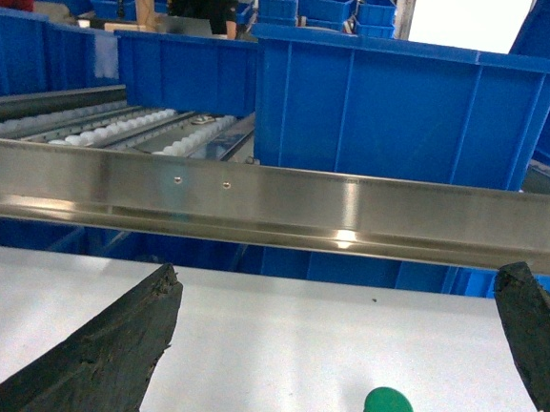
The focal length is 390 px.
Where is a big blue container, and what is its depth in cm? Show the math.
Position in the image: (179, 72)
Edge pixels: (181, 110), (188, 36)
Size in pixels = √((188 - 181)² + (110 - 36)²) = 74 px
True size ≈ 16.7 cm
Distance from the camera = focal length × true size / size in pixels = 390 × 16.7 / 74 = 88.0 cm
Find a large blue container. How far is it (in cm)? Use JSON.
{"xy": [19, 69], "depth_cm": 78.0}
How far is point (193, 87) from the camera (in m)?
0.890
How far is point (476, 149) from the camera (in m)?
0.433
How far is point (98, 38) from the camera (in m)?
0.979
